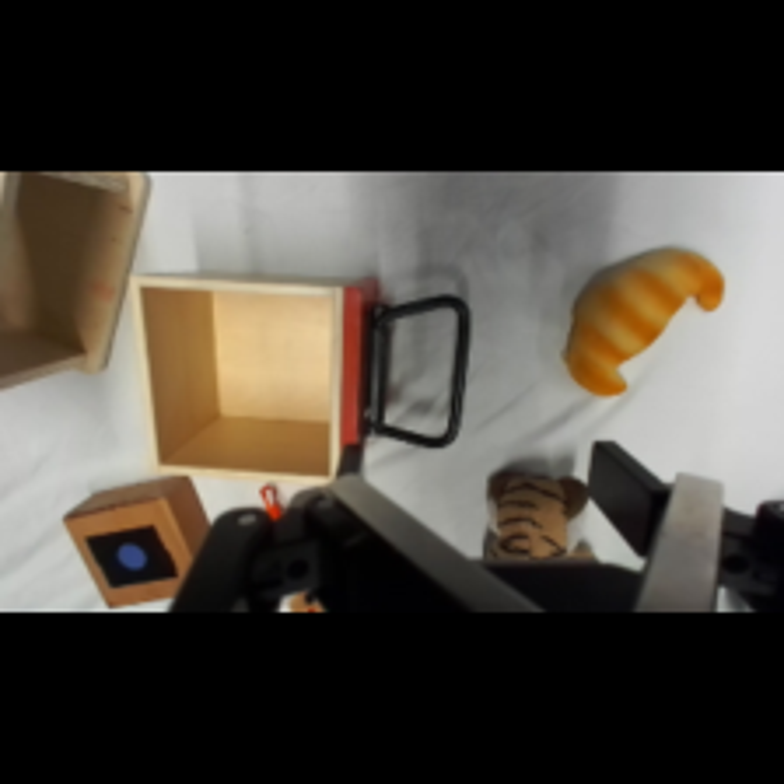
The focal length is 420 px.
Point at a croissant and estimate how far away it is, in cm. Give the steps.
Pixel: (624, 309)
Edge pixels: (600, 274), (657, 336)
Apparent span = √((657 - 600)² + (336 - 274)²) = 84 px
Actual span ≈ 5.3 cm
Distance from the camera = focal length × actual span / apparent span = 420 × 5.3 / 84 = 26.5 cm
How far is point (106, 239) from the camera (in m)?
0.295
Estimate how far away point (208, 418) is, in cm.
31.4
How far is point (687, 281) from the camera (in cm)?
25.7
